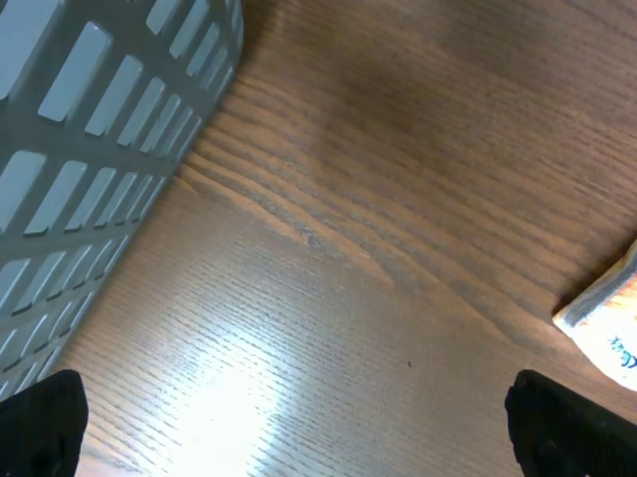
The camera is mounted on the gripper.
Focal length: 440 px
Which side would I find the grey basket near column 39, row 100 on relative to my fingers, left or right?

Left.

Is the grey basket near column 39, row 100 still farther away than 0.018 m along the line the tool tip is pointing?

Yes.

